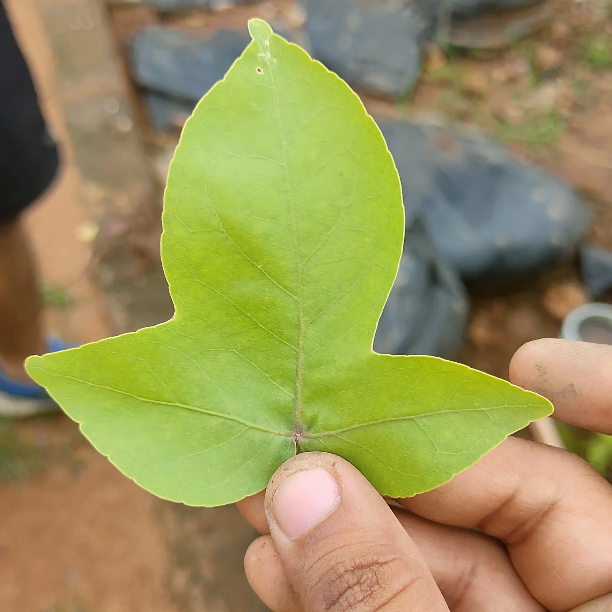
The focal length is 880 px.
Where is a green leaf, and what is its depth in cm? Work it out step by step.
Pixel: (280, 309)
Opposite edges: (265, 23), (265, 482)
Size in the image = 482 − 23 = 459 px
True size ≈ 9.2 cm
Distance = focal length × true size ÷ size in the image = 880 × 9.2 ÷ 459 = 17.6 cm
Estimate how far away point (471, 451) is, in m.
0.17
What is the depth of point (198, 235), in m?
0.17
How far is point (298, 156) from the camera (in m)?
0.17
